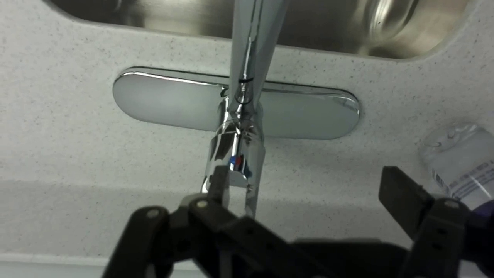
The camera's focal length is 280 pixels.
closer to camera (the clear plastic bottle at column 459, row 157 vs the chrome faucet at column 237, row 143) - the chrome faucet
